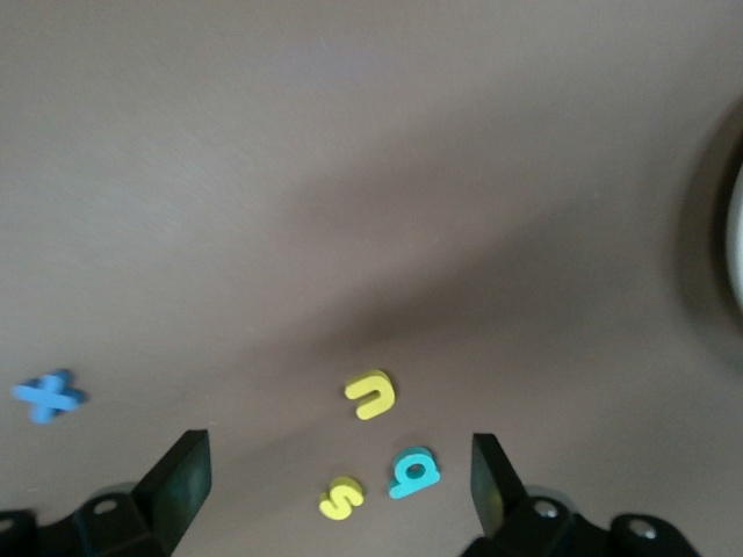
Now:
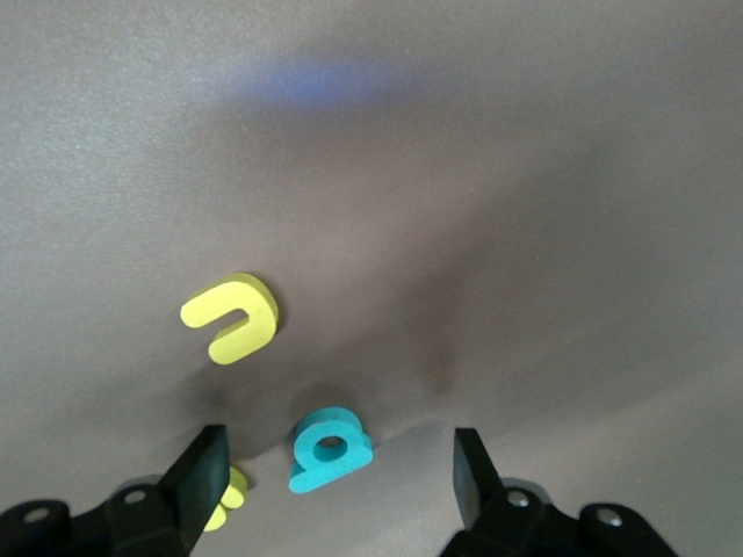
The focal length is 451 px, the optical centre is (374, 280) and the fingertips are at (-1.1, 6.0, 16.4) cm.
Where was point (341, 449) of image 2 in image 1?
[422, 471]
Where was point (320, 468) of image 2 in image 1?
[409, 482]
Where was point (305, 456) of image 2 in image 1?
[401, 475]
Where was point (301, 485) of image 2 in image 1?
[397, 493]
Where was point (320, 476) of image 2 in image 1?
[409, 488]
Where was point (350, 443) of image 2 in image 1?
[427, 468]
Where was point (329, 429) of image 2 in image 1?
[415, 459]
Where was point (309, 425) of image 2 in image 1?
[404, 456]
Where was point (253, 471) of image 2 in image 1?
[369, 484]
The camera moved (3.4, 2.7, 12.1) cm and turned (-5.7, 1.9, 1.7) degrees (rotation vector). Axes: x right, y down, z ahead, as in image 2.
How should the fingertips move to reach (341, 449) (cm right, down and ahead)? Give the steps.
Same point in image 1: (422, 471)
Lens distortion: small
Without the rotation = (422, 471) rotated by (5.7, -1.9, -1.7) degrees = (410, 418)
Shift in x = 410 - 341 = 69 px
Pixels from centre = 410 - 374 = 36 px
Depth = (focal length × move right - pixels from centre × move ahead) / shift = (451 × 3.4 - 36 × 12.1) / 69 = (1533.4 - 435.6) / 69 = 1097.8 / 69 = 15.9 cm
Right of the camera = (x - centre x) × depth / focal length = (341 - 374) × 15.9 / 451 = -1.2 cm
Down from the camera = (y - centre y) × depth / focal length = (449 - 280) × 15.9 / 451 = 6.0 cm
Offset = (right, down, depth) - fingertips = (-1.2, 6.0, 15.9) - (-1.1, 6.0, 16.4) = (-0.1, 0.0, -0.5) cm
Would closing now pinch that exact spot? yes
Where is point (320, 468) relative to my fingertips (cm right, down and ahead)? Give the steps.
Same point in image 1: (409, 482)
Lens distortion: small
Without the rotation = (409, 482) rotated by (5.7, -1.9, -1.7) degrees = (398, 429)
Shift in x = 398 - 320 = 78 px
Pixels from centre = 398 - 374 = 24 px
Depth = (focal length × move right - pixels from centre × move ahead) / shift = (451 × 3.4 - 24 × 12.1) / 78 = (1533.4 - 290.4) / 78 = 1243 / 78 = 15.9 cm
Right of the camera = (x - centre x) × depth / focal length = (320 - 374) × 15.9 / 451 = -1.9 cm
Down from the camera = (y - centre y) × depth / focal length = (468 - 280) × 15.9 / 451 = 6.6 cm
Offset = (right, down, depth) - fingertips = (-1.9, 6.6, 15.9) - (-1.1, 6.0, 16.4) = (-0.8, 0.6, -0.5) cm
Would closing now pinch that exact spot? yes
